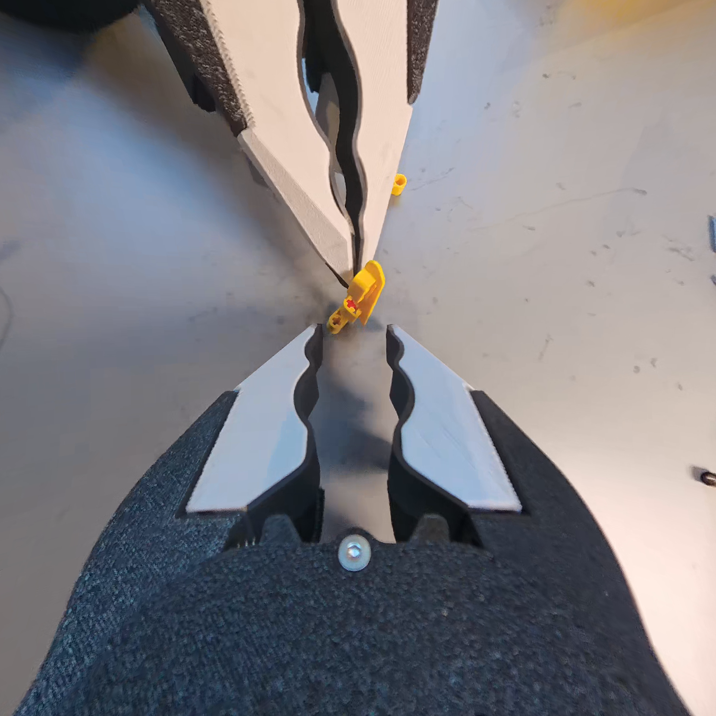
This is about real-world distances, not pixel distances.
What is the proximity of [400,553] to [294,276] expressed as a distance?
139 mm

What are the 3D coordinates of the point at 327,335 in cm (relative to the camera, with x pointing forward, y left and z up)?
(15.6, 1.6, 1.2)

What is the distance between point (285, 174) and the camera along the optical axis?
97 mm

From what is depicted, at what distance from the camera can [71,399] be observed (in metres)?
0.14

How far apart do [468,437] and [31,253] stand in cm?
21.5

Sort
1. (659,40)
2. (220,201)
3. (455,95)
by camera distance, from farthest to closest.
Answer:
(659,40) → (455,95) → (220,201)

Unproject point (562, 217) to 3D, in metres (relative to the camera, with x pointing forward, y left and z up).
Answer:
(0.182, -0.124, 0.085)

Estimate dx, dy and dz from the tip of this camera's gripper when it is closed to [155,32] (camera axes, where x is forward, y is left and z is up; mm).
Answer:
(23, 118, 175)

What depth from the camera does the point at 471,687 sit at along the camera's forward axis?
0.126 feet

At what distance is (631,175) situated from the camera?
192mm

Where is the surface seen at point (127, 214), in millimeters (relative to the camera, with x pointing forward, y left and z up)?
(156, 120, 75)

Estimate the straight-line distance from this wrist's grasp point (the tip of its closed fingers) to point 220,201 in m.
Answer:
0.10

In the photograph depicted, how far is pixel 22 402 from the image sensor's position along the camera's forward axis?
13.6cm

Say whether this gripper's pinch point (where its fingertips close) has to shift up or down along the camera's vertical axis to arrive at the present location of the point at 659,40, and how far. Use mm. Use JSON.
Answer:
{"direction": "up", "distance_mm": 212}

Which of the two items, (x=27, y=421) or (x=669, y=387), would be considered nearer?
(x=27, y=421)

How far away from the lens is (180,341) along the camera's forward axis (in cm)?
14.8

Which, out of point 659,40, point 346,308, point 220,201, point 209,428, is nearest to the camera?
point 209,428

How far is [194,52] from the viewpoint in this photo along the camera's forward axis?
77 millimetres

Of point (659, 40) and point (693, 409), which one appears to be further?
point (659, 40)

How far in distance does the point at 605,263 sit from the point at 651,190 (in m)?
0.07

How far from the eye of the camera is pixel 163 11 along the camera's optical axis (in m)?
0.07

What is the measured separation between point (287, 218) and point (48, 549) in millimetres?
187

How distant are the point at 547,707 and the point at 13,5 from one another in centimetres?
33.6

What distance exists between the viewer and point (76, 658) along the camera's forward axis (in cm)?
4.3

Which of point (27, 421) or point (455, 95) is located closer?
point (27, 421)

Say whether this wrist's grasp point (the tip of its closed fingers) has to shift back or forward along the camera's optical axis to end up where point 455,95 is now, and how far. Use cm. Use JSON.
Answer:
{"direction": "forward", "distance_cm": 3.7}

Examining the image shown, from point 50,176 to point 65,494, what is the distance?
158mm
